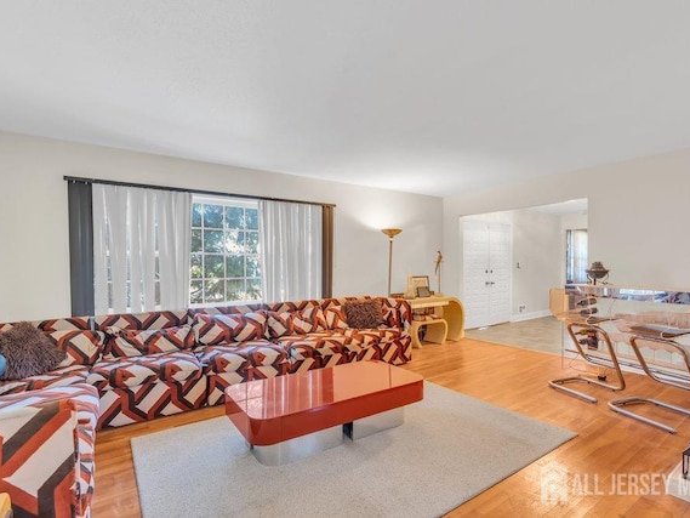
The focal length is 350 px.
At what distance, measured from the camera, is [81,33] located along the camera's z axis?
1.66m

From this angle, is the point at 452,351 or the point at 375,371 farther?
the point at 452,351

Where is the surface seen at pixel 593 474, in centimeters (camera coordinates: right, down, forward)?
(144, 125, 202)

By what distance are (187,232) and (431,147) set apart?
269 centimetres

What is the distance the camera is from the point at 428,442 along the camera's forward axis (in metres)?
2.36

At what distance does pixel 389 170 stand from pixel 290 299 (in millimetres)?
2026

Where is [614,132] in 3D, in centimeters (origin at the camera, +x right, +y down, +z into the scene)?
(234, -110, 303)

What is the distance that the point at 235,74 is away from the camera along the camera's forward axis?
2.04m

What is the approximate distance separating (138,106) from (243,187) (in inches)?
66.5

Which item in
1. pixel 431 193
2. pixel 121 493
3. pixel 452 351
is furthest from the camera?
pixel 431 193

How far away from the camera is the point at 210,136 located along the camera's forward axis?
10.1 ft

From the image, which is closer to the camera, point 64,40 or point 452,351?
point 64,40

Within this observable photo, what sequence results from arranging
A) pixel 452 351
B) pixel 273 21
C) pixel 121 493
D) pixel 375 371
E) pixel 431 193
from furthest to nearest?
pixel 431 193
pixel 452 351
pixel 375 371
pixel 121 493
pixel 273 21

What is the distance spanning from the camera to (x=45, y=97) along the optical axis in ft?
7.66

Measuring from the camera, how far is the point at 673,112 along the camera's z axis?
8.56 feet

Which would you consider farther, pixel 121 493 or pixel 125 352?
pixel 125 352

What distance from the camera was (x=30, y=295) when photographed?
309 centimetres

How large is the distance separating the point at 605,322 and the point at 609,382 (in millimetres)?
603

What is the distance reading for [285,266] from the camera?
4362mm

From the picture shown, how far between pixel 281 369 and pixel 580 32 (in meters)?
3.18

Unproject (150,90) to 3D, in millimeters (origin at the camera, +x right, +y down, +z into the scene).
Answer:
(-1250, -1086, 2234)

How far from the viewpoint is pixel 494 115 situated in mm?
2646

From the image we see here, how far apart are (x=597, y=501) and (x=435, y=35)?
98.4 inches
